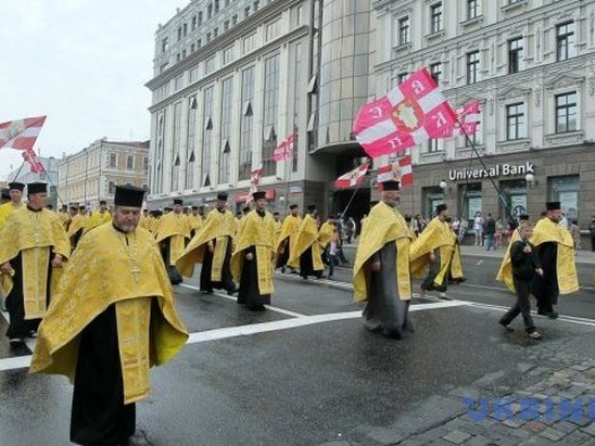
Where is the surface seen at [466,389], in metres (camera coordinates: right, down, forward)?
(1.55, 1.53, 4.97)

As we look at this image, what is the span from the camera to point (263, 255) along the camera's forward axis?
9.25m

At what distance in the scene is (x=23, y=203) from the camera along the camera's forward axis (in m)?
7.56

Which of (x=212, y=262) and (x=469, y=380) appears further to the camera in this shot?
(x=212, y=262)

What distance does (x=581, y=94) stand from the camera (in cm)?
2497

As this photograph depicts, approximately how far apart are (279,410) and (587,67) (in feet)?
84.4

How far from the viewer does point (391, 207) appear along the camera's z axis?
24.4 feet

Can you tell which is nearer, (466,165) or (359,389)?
(359,389)

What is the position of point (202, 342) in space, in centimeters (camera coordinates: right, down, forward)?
(-117, 148, 681)

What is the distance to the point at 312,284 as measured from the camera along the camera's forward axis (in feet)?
43.4

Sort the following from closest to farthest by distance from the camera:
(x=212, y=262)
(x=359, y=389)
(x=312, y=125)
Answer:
(x=359, y=389) < (x=212, y=262) < (x=312, y=125)

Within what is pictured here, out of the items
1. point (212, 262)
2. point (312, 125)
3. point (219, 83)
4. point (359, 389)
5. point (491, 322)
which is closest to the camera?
point (359, 389)

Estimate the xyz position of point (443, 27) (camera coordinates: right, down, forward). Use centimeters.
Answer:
(849, -1135, 3142)

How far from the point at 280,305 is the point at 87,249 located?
6.03 meters

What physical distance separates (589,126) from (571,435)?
24.5 meters

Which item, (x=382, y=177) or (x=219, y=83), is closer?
(x=382, y=177)

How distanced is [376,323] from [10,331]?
4.58 metres

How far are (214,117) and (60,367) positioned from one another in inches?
2164

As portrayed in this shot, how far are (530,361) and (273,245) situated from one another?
15.8 ft

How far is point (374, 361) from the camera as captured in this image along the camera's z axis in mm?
5928

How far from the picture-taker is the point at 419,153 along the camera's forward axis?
3251cm

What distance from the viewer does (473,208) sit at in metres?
29.7

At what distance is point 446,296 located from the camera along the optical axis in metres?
11.2
